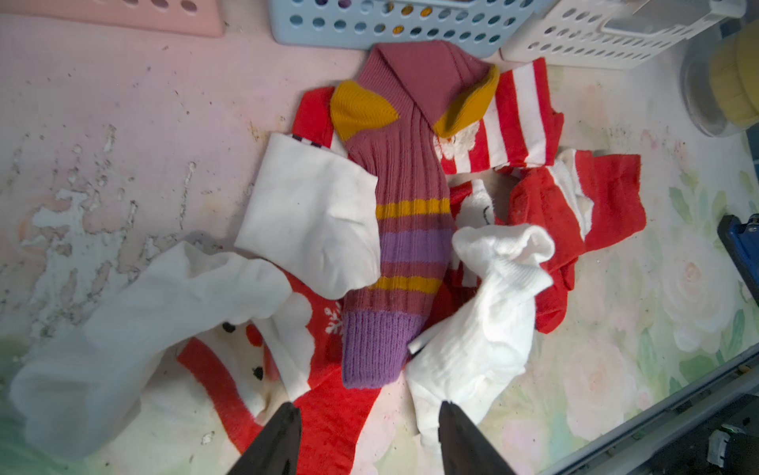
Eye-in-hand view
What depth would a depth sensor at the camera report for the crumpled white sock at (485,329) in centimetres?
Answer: 13.7cm
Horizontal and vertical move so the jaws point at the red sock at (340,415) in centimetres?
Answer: left by 2.0cm / down by 7.6cm
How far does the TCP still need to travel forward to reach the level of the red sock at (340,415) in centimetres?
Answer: 4.7cm
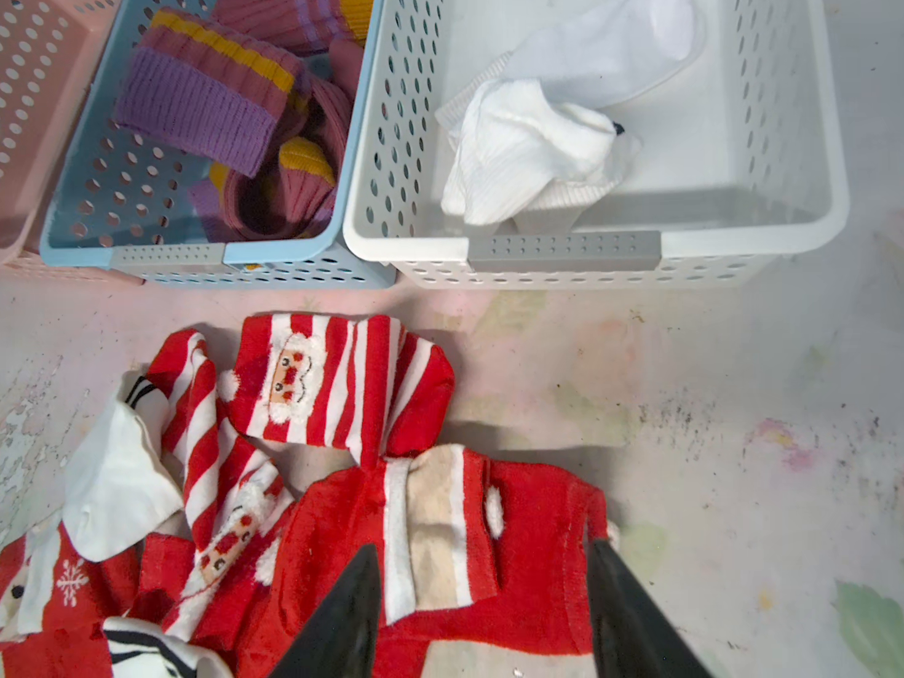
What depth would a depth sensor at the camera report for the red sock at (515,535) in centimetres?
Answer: 22.2cm
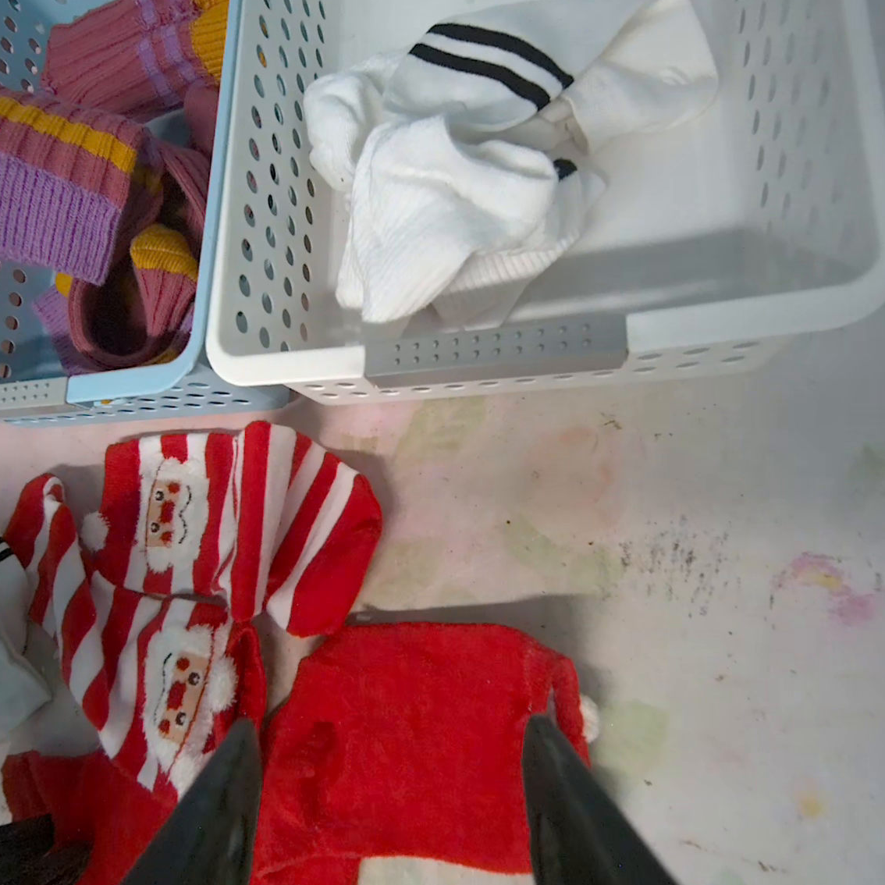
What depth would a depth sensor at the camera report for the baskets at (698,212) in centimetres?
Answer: 23.0cm
